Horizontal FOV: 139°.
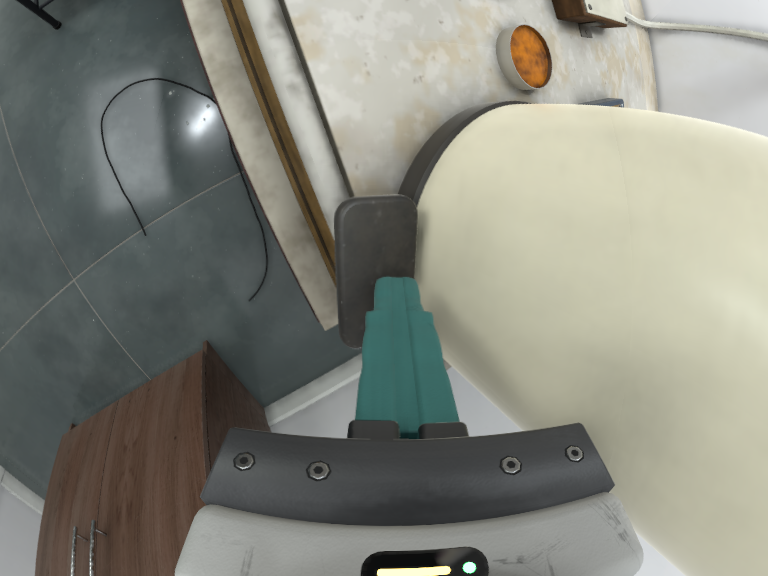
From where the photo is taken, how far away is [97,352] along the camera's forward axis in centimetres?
74.8

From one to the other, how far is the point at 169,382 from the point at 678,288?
3.438ft

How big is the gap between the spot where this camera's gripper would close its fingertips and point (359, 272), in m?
0.03

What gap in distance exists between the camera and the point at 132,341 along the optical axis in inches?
31.74

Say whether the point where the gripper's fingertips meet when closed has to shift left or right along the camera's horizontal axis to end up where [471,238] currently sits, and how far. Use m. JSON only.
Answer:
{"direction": "right", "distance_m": 0.038}

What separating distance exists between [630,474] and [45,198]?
1.21 meters

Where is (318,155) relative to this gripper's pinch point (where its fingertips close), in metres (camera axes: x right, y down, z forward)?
(-0.047, -0.085, 0.015)

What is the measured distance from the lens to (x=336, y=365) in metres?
1.23

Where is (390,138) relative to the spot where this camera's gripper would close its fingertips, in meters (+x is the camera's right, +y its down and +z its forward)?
(-0.002, -0.103, 0.030)

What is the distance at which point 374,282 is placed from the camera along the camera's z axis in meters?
0.18

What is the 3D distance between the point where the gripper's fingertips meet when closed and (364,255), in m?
0.03

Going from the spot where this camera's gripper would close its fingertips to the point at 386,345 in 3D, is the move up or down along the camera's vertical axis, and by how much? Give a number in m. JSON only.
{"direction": "down", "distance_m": 0.018}

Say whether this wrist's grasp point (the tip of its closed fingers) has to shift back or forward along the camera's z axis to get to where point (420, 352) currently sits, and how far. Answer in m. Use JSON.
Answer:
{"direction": "back", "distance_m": 0.065}

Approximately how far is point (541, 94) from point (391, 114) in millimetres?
170

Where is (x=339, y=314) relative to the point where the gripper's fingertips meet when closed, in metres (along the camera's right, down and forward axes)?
(-0.033, 0.014, 0.018)

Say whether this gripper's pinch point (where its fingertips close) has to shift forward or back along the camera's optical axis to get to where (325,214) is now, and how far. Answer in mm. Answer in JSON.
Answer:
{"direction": "forward", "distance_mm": 41}

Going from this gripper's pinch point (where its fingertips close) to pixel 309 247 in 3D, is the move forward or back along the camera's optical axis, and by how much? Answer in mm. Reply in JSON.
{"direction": "forward", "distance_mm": 179}

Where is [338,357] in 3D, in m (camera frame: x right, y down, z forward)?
(-0.179, 0.273, 1.216)

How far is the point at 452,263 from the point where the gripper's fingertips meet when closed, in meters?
0.03

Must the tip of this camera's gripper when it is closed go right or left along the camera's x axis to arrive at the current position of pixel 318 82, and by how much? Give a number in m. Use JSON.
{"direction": "left", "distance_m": 0.046}
